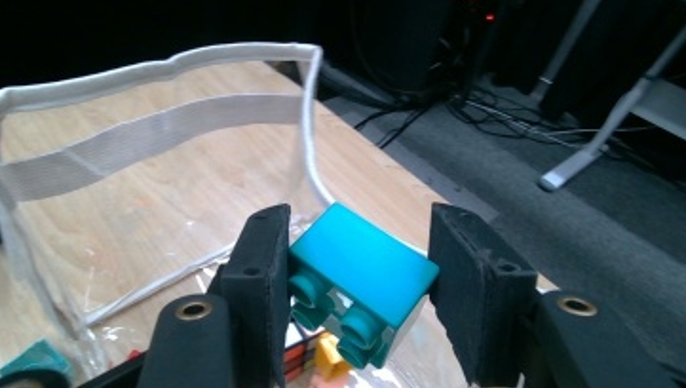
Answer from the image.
For this image, determine the depth of the brick near column 362, row 276. Measure in cm. Use a full sentence.
Answer: The estimated depth of the brick near column 362, row 276 from the camera is 9.2 centimeters.
Which is closer to the camera if you compare point column 57, row 177 and point column 270, row 379? Use a full sentence.
Answer: Between point column 57, row 177 and point column 270, row 379, the one closer to the camera is point column 270, row 379.
How far does the camera sit from point column 633, row 33 (cm)? Use a full sentence.
Answer: The camera's distance to point column 633, row 33 comes out to 166.5 centimeters.
what is distance of point column 441, row 77 to the camera
Measure in cm. Use a full sentence.
Answer: Point column 441, row 77 sits 182.6 centimeters from the camera.
